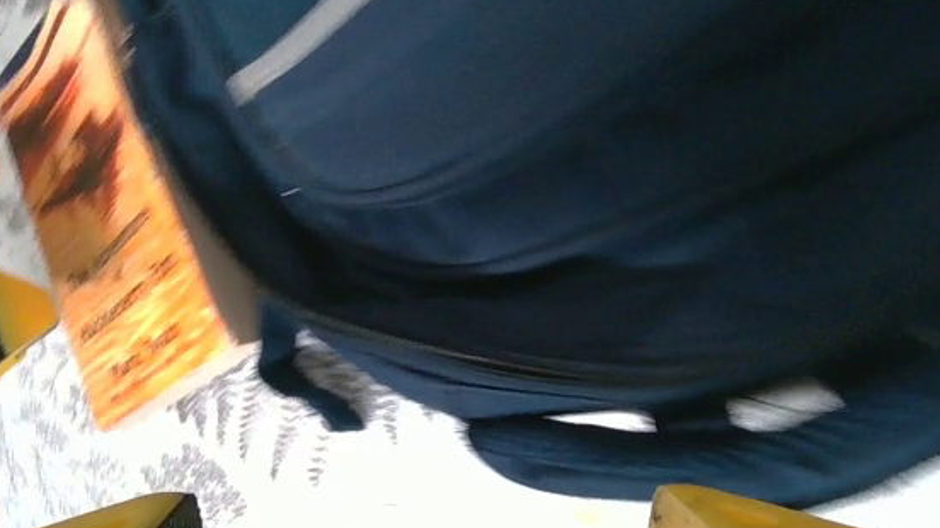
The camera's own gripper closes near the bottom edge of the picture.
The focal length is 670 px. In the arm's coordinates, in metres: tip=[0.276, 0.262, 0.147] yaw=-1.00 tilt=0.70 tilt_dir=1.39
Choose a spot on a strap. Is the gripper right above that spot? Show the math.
Strap: pixel (893, 424)
Going straight down, the gripper lands at: (589, 418)
Offset right in the picture ~ 0.061 m
Offset up in the picture ~ 0.004 m
Picture right, in the arm's axes = (cos(yaw), sin(yaw)) = (cos(-1.00), sin(-1.00)) = (0.540, -0.841)
Picture up, in the arm's axes = (-sin(yaw), cos(yaw)) = (0.841, 0.540)
Move = offset right * picture right + offset up * picture up = 0.061 * (0.540, -0.841) + 0.004 * (0.841, 0.540) = (0.036, -0.049) m
Goal = tip + move = (0.276, 0.262) + (0.036, -0.049) = (0.312, 0.213) m
Length of the move = sqrt(0.036**2 + (-0.049)**2) = 0.061 m
Lined up (within 0.02 m)? 0.061 >= 0.02, so no
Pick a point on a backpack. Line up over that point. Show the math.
Backpack: pixel (567, 135)
Going straight down, the gripper lands at: (589, 418)
Offset right in the picture ~ -0.003 m
Offset up in the picture ~ 0.069 m
Picture right, in the arm's axes = (cos(yaw), sin(yaw)) = (cos(-1.00), sin(-1.00)) = (0.540, -0.841)
Picture up, in the arm's axes = (-sin(yaw), cos(yaw)) = (0.841, 0.540)
Move = offset right * picture right + offset up * picture up = -0.003 * (0.540, -0.841) + 0.069 * (0.841, 0.540) = (0.056, 0.040) m
Goal = tip + move = (0.276, 0.262) + (0.056, 0.040) = (0.332, 0.302) m
Length of the move = sqrt(0.056**2 + 0.040**2) = 0.069 m
Lined up before the move (within 0.02 m)? 0.069 >= 0.02, so no
